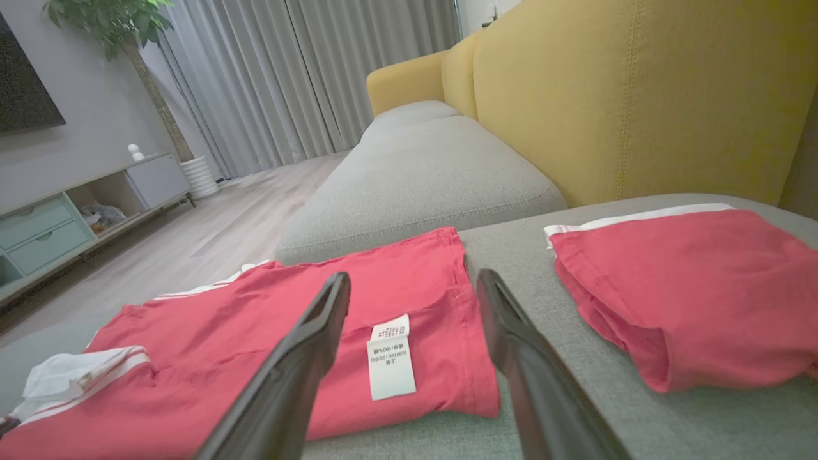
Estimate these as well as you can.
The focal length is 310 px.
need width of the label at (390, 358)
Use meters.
0.026 meters
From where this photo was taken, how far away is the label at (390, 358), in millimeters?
192 millimeters
